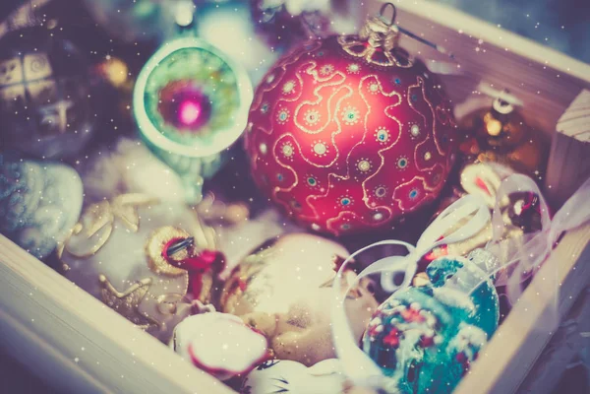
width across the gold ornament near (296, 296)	0.057 m
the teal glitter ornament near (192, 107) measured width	0.046 m
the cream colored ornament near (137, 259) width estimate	0.062 m
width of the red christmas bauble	0.075 m
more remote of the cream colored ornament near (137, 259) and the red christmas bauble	The cream colored ornament
